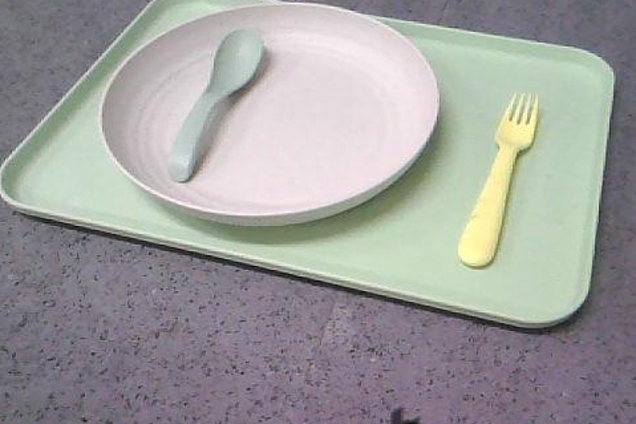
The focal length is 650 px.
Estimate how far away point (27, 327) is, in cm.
36.3
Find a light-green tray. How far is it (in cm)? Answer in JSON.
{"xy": [389, 247], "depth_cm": 39.6}
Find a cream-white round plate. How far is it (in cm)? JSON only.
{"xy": [336, 112], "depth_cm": 47.0}
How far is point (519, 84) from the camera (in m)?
0.489
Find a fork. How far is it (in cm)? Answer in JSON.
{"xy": [517, 128], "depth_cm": 45.4}
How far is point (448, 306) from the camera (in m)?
0.361
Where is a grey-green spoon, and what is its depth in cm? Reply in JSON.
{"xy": [239, 52], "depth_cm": 49.4}
